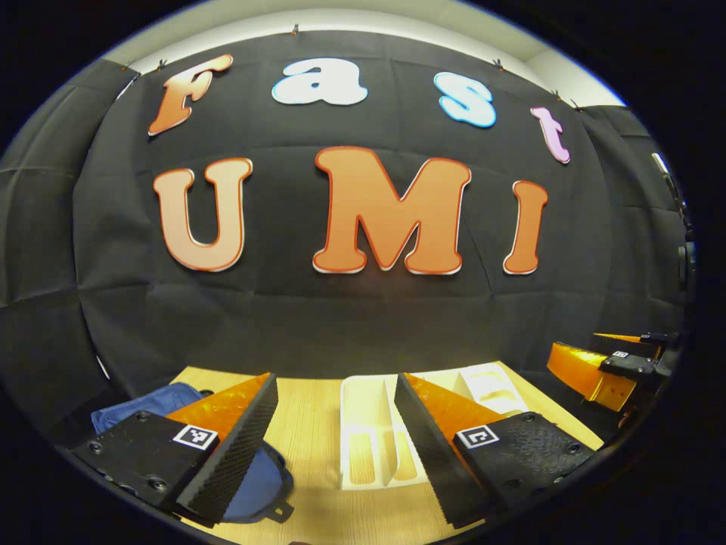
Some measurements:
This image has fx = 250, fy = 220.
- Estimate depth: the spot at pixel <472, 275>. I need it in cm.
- Depth: 61.4 centimeters.
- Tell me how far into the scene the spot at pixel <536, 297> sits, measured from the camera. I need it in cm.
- Close to 68.0 centimeters.
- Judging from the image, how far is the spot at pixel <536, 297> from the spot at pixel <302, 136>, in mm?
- Looks like 889 millimeters.
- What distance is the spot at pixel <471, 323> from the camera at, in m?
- The spot at pixel <471, 323> sits about 0.661 meters away.
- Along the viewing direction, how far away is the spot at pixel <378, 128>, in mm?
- It's 481 millimeters away.
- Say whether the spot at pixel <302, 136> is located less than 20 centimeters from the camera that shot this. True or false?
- false
